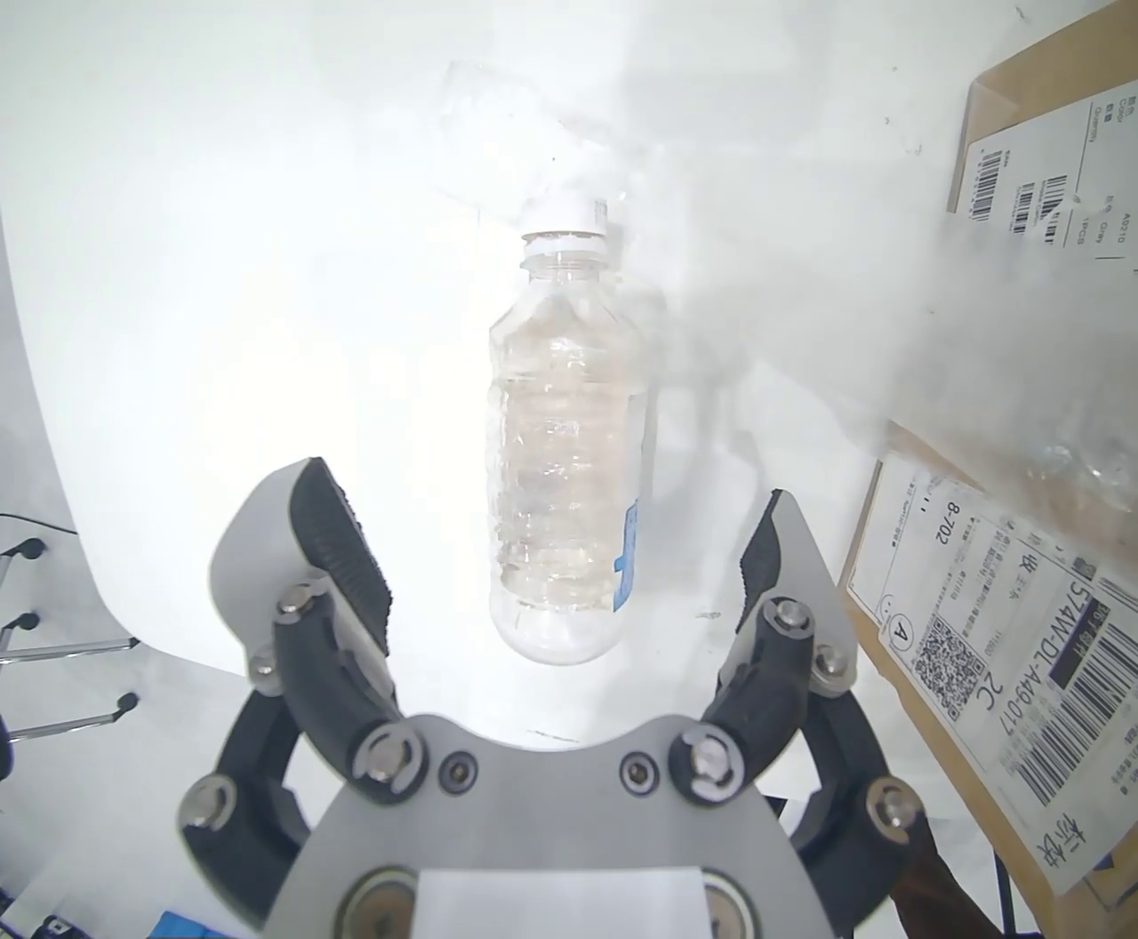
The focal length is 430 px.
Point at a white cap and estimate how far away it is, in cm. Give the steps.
Pixel: (563, 220)
Opposite edges: (563, 189), (565, 250)
Apparent size = sqrt((565 - 563)^2 + (250 - 189)^2) = 61 px
Physical size ≈ 1.8 cm
Depth = focal length * physical size / apparent size = 430 * 1.8 / 61 = 12.7 cm
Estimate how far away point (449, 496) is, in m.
0.232
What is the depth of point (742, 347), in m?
0.183
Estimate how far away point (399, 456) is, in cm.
22.6
